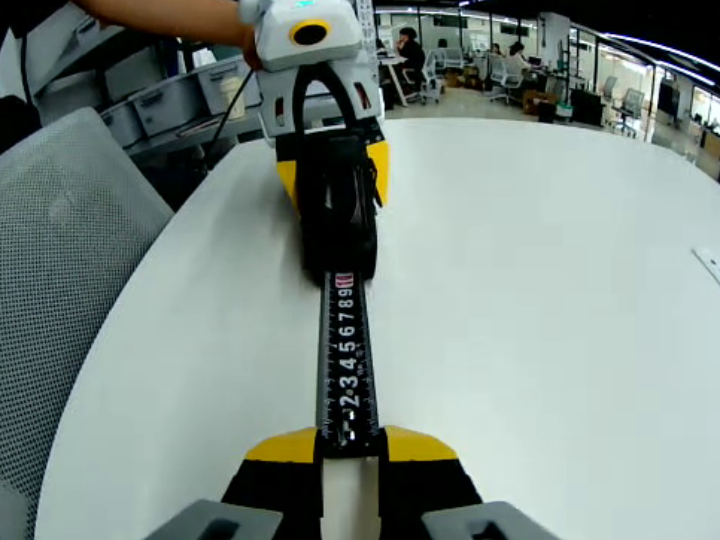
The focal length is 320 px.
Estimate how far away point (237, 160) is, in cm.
44.8
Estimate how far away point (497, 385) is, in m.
0.14
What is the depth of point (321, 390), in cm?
13.7
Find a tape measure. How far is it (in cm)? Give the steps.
Pixel: (346, 382)
Opposite edges: (319, 366), (372, 363)
Size in the image = sqrt((372 - 319)^2 + (366 - 363)^2) = 53 px
Real size ≈ 2.5 cm
Distance from the camera = focal length * real size / size in the image = 320 * 2.5 / 53 = 15.1 cm
